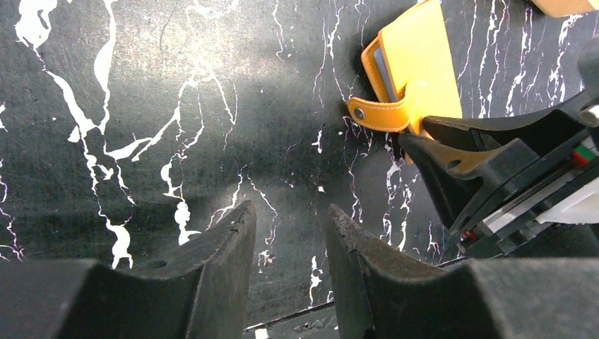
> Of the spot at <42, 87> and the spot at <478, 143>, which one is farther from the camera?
the spot at <478, 143>
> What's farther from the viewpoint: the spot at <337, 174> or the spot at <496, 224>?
the spot at <337, 174>
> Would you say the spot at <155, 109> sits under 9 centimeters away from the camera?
no
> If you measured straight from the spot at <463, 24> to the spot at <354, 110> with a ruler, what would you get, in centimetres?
14.9 centimeters
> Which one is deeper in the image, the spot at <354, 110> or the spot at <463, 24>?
the spot at <463, 24>
